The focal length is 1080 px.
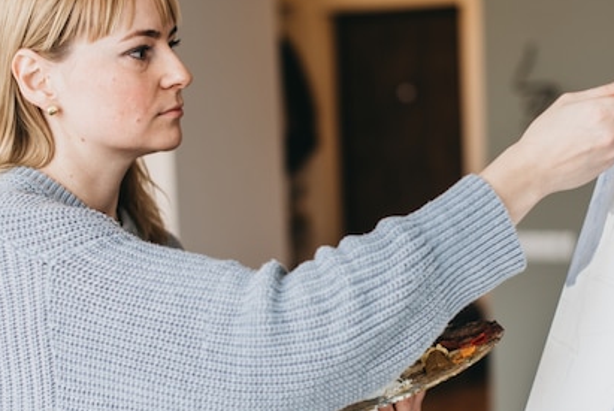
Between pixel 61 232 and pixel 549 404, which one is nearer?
pixel 61 232

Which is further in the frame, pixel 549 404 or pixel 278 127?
pixel 278 127

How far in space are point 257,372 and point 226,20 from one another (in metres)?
3.31

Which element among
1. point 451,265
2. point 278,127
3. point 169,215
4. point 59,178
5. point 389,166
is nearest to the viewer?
point 451,265

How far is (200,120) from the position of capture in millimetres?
4068

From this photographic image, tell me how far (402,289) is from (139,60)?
1.51 ft

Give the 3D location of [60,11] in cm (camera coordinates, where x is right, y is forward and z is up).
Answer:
(-29, 128, 23)

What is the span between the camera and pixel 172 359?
42.5 inches

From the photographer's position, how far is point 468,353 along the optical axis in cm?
130

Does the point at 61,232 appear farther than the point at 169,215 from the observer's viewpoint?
No

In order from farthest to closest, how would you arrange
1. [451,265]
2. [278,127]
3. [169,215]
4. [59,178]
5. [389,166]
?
1. [389,166]
2. [278,127]
3. [169,215]
4. [59,178]
5. [451,265]

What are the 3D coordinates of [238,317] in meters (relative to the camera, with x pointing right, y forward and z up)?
(-0.07, 1.07, -0.11)

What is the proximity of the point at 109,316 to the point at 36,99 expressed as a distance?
0.36 meters

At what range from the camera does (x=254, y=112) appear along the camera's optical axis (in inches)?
174

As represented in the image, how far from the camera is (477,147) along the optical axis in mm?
6761

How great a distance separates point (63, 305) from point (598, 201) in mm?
730

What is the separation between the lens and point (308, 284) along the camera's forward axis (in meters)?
1.07

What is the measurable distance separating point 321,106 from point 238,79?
2.96 m

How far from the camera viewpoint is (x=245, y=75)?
14.3 ft

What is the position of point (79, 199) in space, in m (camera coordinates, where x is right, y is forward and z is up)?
(-0.28, 1.34, 0.01)

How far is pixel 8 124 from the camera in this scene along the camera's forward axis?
4.49ft

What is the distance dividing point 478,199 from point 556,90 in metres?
3.12

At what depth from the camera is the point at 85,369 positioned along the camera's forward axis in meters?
1.11
